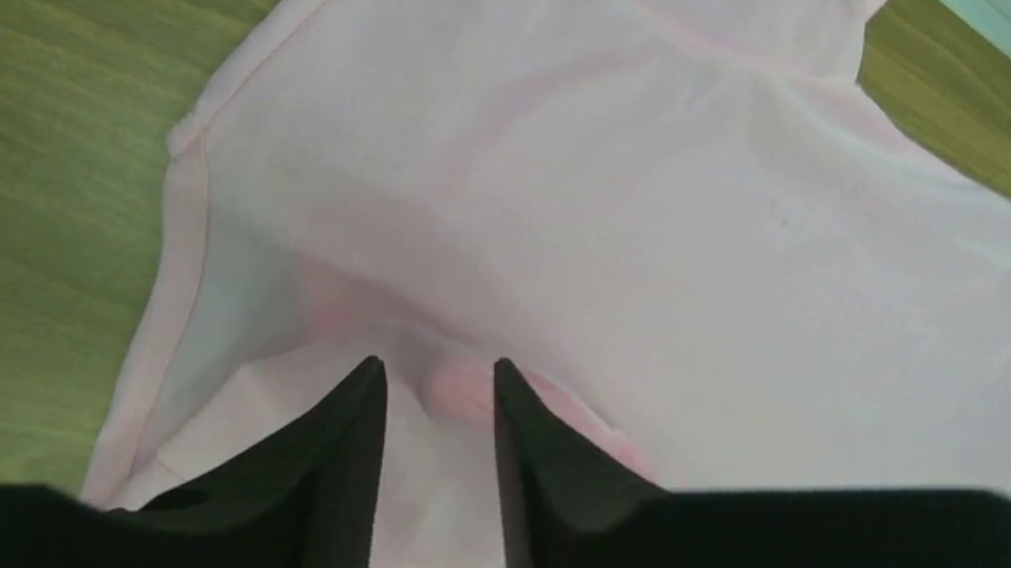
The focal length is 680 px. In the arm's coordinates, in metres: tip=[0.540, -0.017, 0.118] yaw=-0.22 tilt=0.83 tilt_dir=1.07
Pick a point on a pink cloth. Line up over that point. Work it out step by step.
Pink cloth: at (553, 126)
Going straight down, the gripper lands at: (369, 320)
Error right in the image ≈ 0.068 m
Error up in the image ≈ 0.070 m
Image right, in the arm's axes = (cos(yaw), sin(yaw)) = (cos(-0.22), sin(-0.22)) = (0.976, -0.218)
Image up, in the arm's axes = (-sin(yaw), cos(yaw)) = (0.218, 0.976)
Move = error right × image right + error up × image up = 0.068 × (0.976, -0.218) + 0.070 × (0.218, 0.976) = (0.082, 0.053) m
New position = tip + move = (0.540, -0.017) + (0.082, 0.053) = (0.622, 0.036) m
Distance to move = √(0.082² + 0.053²) = 0.098 m
Lined up before moving (within 0.02 m)? 0.098 ≥ 0.02, so no
